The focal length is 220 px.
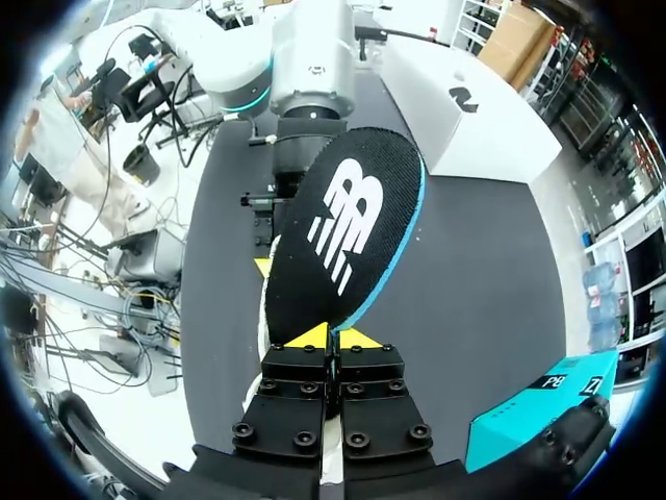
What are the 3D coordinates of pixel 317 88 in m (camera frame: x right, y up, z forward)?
(-0.016, 0.149, 0.170)

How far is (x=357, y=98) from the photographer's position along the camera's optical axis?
42.3 centimetres

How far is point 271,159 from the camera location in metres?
0.35

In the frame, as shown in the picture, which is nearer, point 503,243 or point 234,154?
point 503,243

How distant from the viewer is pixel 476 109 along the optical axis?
1.133 ft

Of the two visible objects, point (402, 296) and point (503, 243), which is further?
point (503, 243)

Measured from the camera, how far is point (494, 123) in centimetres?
21.2

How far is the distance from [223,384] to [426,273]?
314 millimetres

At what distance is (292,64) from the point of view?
0.17 meters

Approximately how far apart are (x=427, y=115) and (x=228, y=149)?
0.37 meters

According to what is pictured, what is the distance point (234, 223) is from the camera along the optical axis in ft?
0.99

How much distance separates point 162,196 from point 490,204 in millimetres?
1804

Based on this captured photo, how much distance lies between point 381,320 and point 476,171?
1.018 ft

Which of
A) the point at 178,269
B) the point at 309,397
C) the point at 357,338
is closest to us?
the point at 309,397

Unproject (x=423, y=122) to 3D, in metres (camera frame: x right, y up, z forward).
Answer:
(0.156, 0.217, 0.322)

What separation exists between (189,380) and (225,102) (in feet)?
1.29

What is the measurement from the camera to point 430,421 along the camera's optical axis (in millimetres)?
206

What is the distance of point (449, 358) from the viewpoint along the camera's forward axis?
23.9 cm

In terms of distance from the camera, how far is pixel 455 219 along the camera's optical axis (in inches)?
12.35

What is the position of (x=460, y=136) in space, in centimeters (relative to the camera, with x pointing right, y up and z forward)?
(17.9, 15.5, 24.9)

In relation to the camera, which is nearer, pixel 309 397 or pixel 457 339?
pixel 309 397

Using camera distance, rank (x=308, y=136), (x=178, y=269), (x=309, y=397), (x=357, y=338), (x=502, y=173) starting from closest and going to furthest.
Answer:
(x=309, y=397)
(x=357, y=338)
(x=308, y=136)
(x=502, y=173)
(x=178, y=269)

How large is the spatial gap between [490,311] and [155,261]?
1104 millimetres
